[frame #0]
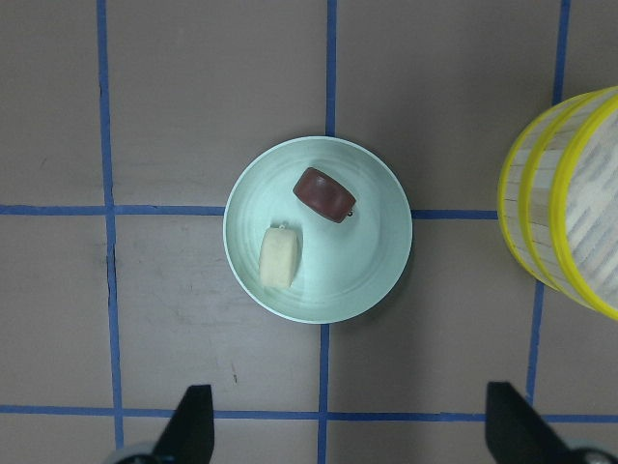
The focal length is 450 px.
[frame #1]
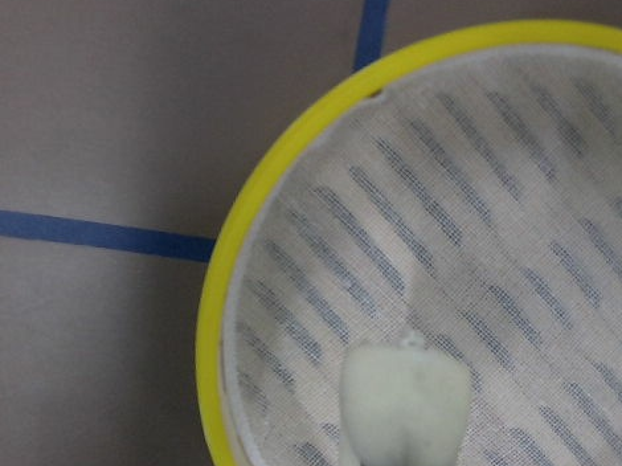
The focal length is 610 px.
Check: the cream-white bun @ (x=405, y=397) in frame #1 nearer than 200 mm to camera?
yes
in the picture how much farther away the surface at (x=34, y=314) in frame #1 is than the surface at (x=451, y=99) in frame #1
approx. 47 mm
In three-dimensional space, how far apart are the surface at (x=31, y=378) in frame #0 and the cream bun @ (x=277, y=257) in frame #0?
approx. 334 mm
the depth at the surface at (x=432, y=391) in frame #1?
approx. 148 mm
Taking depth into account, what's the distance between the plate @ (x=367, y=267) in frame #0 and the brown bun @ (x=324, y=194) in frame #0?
approx. 103 mm
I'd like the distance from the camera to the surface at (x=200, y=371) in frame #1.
approx. 198 mm
